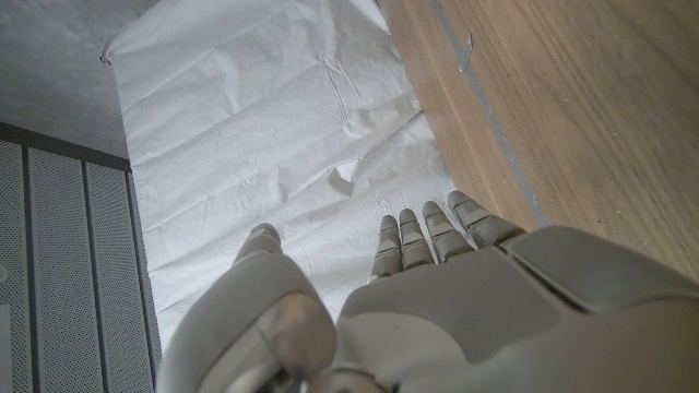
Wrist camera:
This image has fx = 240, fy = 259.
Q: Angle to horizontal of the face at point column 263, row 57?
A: About 87°.
